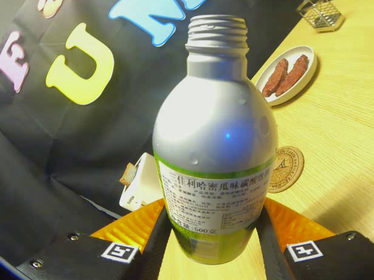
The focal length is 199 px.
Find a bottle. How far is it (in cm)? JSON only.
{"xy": [215, 150], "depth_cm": 7.6}
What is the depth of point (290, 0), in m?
0.68
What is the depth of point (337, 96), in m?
0.33
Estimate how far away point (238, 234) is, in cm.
10.5
